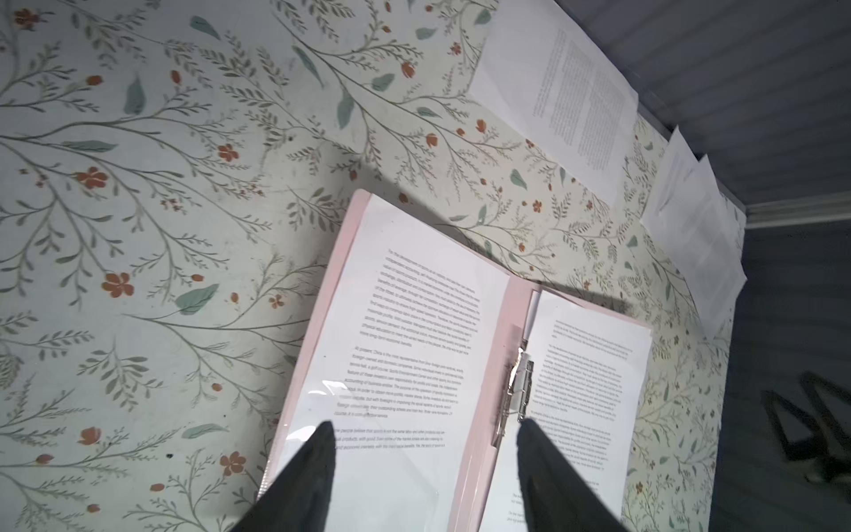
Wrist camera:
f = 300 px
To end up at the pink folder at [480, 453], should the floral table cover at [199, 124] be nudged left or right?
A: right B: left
A
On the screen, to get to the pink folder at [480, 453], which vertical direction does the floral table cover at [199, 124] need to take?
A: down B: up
A
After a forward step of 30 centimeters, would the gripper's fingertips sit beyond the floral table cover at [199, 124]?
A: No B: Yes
B
